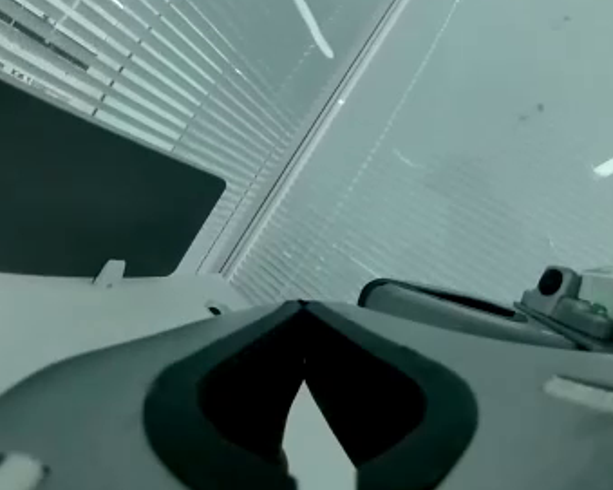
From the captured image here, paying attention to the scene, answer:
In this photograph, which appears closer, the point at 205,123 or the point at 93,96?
the point at 93,96

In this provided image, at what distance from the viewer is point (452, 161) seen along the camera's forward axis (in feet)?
1.895

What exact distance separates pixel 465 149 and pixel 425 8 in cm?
46.5

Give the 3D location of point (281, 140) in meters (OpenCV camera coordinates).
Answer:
(-0.062, -0.250, 0.620)

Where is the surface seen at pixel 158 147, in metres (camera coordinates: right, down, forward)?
(-0.224, -0.136, 0.359)

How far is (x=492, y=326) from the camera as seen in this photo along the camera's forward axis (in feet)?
0.331

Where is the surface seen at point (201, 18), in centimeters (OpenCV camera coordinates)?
(-15.7, -31.8, 29.1)

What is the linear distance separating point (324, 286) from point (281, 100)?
0.456 m

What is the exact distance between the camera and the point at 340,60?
588mm

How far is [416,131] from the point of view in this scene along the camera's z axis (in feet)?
1.980

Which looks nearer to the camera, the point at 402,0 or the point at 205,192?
the point at 205,192

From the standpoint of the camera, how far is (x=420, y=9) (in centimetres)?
57.3

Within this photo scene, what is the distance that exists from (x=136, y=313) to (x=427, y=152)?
26.96 inches

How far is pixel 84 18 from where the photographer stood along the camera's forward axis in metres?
0.186

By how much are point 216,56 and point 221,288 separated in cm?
51.7

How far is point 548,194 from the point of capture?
1.641 feet

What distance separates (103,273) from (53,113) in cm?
26.6

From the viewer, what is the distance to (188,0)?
0.258 m

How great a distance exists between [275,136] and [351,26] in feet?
1.146

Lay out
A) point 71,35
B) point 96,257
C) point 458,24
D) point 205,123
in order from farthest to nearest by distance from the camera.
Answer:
point 458,24, point 205,123, point 96,257, point 71,35

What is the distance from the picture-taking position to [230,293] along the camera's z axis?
26.59 inches

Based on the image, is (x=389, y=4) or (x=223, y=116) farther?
(x=389, y=4)

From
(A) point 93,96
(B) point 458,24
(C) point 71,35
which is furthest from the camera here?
(B) point 458,24
